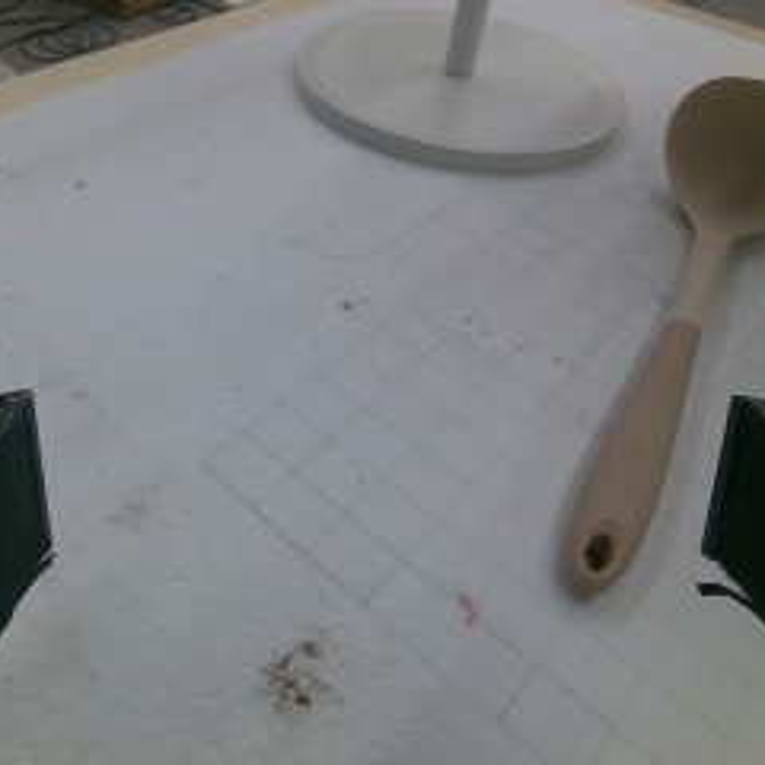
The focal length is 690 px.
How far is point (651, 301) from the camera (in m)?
0.315
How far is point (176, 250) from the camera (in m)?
0.315
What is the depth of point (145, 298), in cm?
29.1
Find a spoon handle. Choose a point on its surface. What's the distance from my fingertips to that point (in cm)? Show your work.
Where the fingertips would meet: pixel (365, 428), depth: about 11.4 cm
Spoon handle: pixel (626, 470), depth: about 22.7 cm
Ahead = object depth - fingertip depth = 22.7 - 11.4 = 11.3 cm
Right of the fingertips: about 9.6 cm
Down from the fingertips: about 2.1 cm
Distance = sqrt(ahead^2 + right^2 + down^2) = sqrt(11.3^2 + 9.6^2 + 2.1^2) = 15.0 cm
